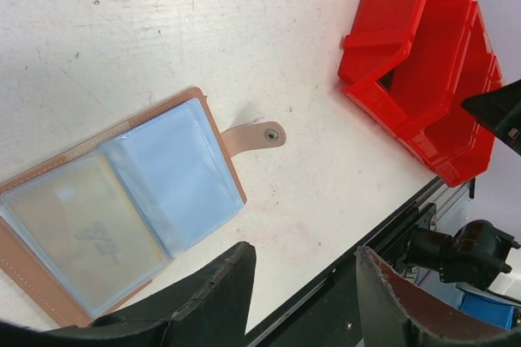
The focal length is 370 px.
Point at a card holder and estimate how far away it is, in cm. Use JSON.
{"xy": [84, 224], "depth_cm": 22.3}
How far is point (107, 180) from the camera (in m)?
0.228
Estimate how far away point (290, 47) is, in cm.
33.4
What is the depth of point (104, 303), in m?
0.245
